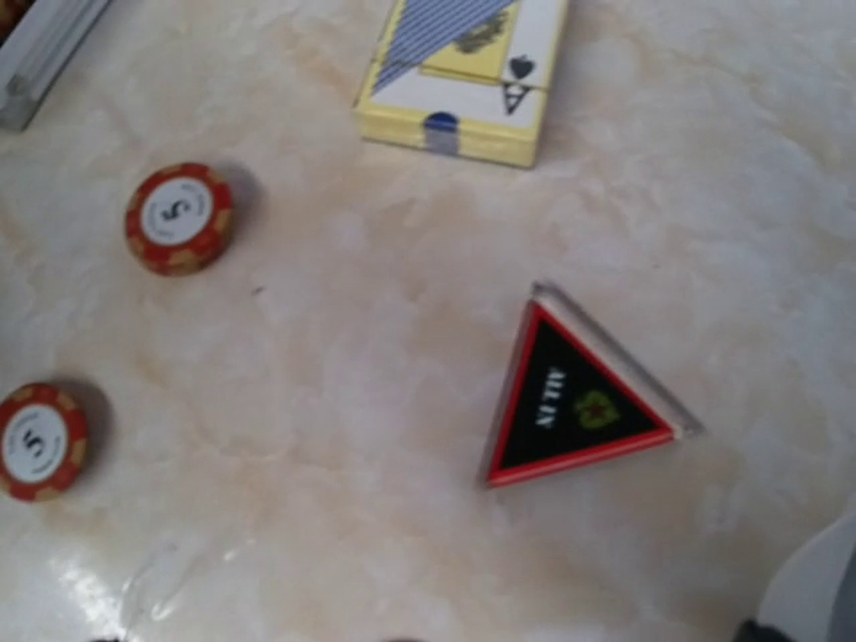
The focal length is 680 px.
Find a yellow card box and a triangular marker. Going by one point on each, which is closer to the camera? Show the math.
Yellow card box: pixel (459, 76), depth ≈ 23.3 cm
Triangular marker: pixel (581, 404), depth ≈ 20.8 cm
Comparison: 20.8 < 23.3
Closer to the camera: triangular marker
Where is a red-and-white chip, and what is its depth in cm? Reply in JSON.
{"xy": [43, 421], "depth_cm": 21.2}
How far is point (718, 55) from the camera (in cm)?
25.3
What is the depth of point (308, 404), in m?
0.220
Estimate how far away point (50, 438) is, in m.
0.210
